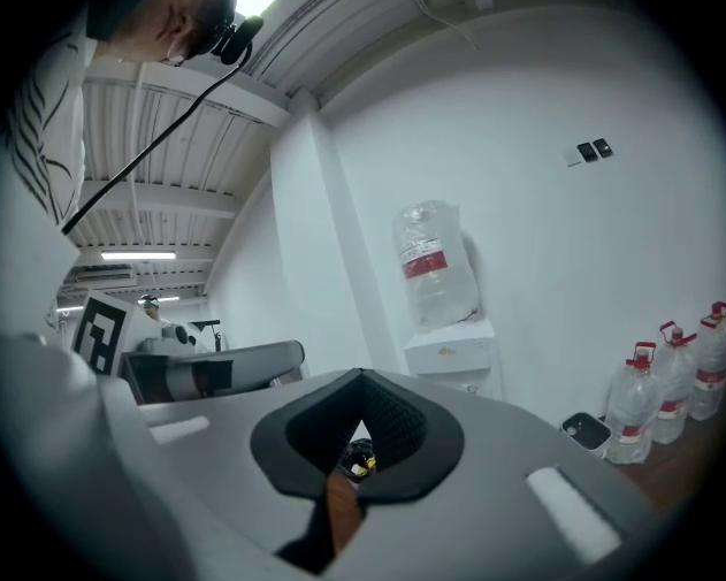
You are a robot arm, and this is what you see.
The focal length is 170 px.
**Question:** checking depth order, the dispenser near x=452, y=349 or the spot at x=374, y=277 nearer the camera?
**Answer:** The dispenser near x=452, y=349.

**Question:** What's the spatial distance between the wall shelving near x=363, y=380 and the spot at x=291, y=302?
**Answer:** Not in view.

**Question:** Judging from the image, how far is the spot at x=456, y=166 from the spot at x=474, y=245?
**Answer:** 16.1 inches.

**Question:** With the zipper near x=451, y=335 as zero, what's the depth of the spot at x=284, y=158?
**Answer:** Not in this picture.

